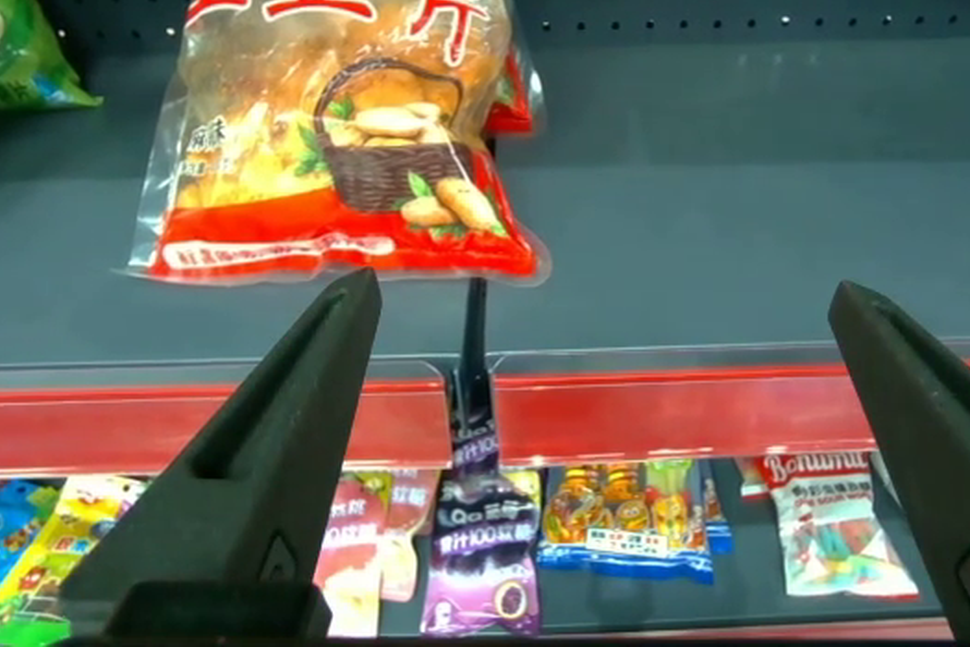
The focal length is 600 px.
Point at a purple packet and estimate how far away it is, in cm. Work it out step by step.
Pixel: (481, 590)
Endpoints: (431, 555), (531, 555)
Apparent span = 531 - 431 = 100 px
Actual span: about 10.2 cm
Distance from the camera = focal length * actual span / apparent span = 600 * 10.2 / 100 = 61.2 cm
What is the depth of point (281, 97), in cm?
25.5
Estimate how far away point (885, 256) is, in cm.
28.6
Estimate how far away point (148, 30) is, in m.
0.419
